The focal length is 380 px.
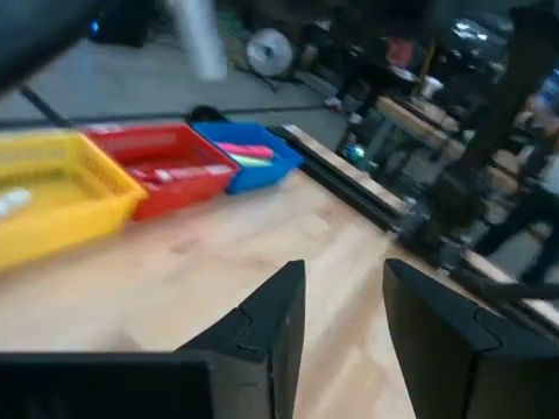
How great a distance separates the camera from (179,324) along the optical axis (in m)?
0.347

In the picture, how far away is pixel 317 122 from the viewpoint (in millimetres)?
3898

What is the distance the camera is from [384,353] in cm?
42.1

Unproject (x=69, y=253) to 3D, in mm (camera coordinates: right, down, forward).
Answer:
(-192, 40, 362)

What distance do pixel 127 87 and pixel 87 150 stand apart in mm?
2697

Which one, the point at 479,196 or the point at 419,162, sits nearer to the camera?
the point at 479,196

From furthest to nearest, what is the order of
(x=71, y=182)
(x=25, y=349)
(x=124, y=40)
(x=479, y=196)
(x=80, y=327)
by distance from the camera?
(x=124, y=40), (x=479, y=196), (x=71, y=182), (x=80, y=327), (x=25, y=349)

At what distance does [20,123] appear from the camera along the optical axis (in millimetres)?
1950

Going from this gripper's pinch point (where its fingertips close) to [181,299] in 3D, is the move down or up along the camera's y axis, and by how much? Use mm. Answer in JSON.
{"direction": "down", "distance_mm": 66}

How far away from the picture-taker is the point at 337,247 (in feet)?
1.847

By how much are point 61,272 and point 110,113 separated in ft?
7.654

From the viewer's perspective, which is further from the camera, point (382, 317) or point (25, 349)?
point (382, 317)

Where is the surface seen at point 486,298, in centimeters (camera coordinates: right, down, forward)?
(35.3, 15.3, 61.2)

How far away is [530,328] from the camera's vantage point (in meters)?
0.582

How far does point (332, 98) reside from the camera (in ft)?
15.235

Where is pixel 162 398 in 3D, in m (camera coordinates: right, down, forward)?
(-0.011, 0.018, 0.037)

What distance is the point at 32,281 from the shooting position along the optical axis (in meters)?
0.325

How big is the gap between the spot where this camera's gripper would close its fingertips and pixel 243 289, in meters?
0.319

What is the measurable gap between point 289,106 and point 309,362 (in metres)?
3.851

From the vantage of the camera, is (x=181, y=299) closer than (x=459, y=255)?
Yes

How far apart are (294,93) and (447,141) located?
2988mm

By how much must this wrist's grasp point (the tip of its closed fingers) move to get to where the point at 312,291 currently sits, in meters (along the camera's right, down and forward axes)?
(0.021, 0.080, 0.351)

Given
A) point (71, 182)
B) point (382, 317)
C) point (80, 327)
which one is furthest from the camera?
point (382, 317)

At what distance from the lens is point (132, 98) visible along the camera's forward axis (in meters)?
2.719

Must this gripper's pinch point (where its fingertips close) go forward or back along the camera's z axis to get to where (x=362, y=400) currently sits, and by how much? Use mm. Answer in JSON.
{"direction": "forward", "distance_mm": 248}

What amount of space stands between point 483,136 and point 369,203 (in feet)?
0.798

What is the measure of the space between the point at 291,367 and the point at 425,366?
28 millimetres
